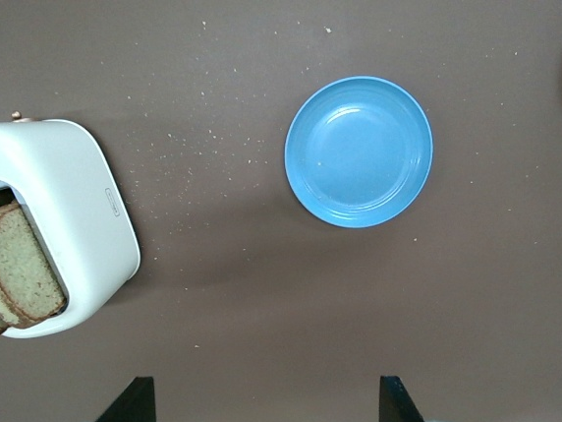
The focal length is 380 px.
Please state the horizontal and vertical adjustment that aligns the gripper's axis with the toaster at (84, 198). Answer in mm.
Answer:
left 225 mm and up 86 mm
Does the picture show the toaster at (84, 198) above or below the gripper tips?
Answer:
above
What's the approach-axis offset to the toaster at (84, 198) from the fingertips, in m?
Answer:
about 0.270 m
